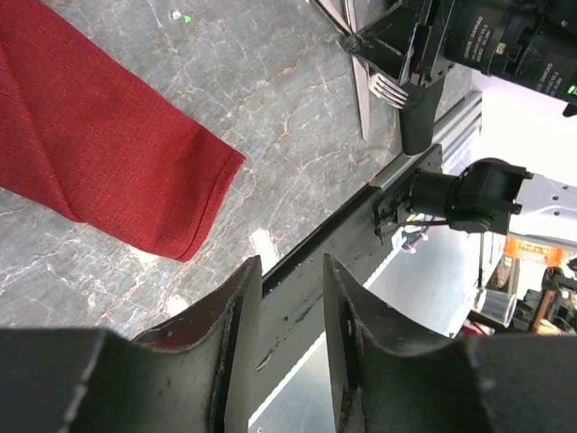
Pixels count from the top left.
[request] Guess how far the surface at (245, 140) is from the lens. Answer in centimetres. Return JSON.
[reply] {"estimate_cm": 31}
[request] Of the surface at (49, 85) and the surface at (358, 153), which sits deeper in the scene? Return JSON.
[reply] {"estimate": "surface at (358, 153)"}
[request] For the surface at (27, 87) and the surface at (294, 132), whose distance to the camera is larger? Return JSON.
[reply] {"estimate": "surface at (294, 132)"}
